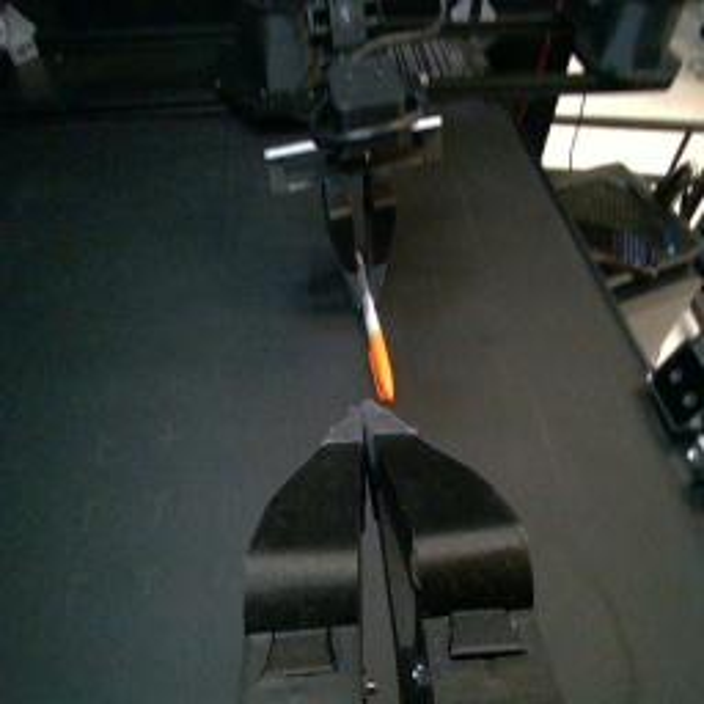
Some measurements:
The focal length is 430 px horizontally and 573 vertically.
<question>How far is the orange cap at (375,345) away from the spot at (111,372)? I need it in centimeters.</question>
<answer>~22.5 centimeters</answer>
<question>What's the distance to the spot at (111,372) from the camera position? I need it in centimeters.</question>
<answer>~36.4 centimeters</answer>
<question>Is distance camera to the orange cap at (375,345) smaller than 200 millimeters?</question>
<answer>No</answer>
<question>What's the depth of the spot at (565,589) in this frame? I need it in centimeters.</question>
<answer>~29.5 centimeters</answer>
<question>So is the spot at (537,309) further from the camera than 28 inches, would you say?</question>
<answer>No</answer>
